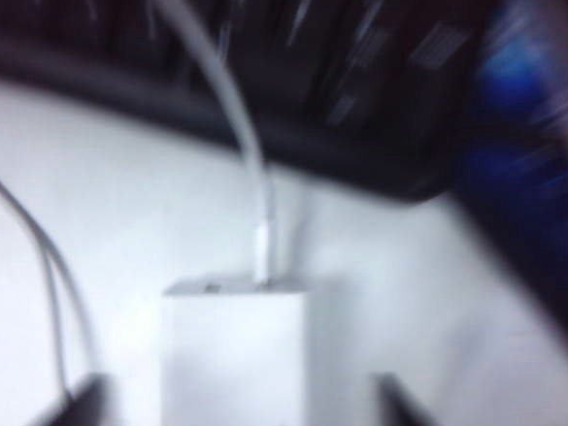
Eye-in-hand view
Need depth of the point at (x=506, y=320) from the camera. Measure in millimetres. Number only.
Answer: 162
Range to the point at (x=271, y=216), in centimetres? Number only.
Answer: 15.9
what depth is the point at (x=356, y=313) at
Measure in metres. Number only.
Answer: 0.159
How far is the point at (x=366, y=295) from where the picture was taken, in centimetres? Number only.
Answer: 16.0
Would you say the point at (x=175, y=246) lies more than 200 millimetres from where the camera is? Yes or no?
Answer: no
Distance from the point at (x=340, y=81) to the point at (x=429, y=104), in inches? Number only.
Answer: 1.1
